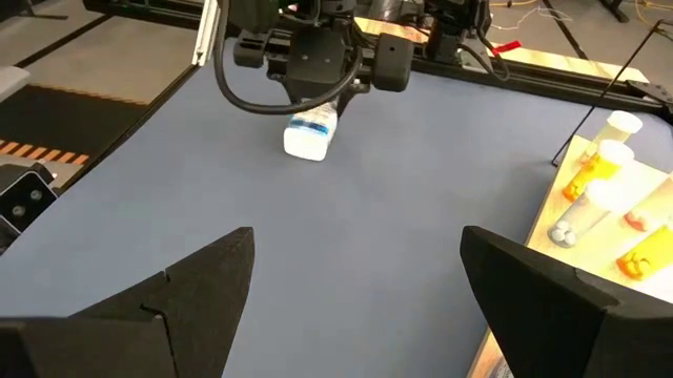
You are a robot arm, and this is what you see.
Point (405, 356) sits 25.6 cm from the camera.
The distance separating point (481, 77) and point (600, 161) is roughly 29.6 cm.
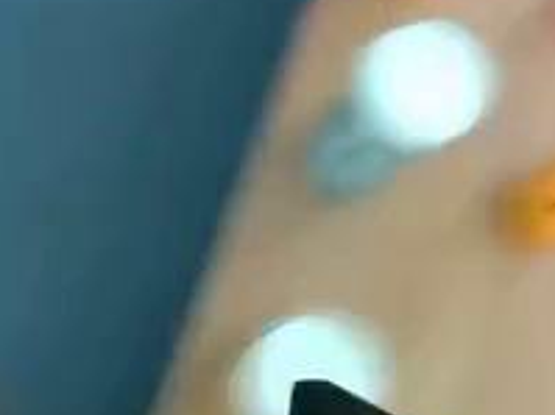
Point (397, 316) sits 25.1 cm from the camera.
The distance separating point (157, 257) and point (96, 135) is roughly 4.4 cm.
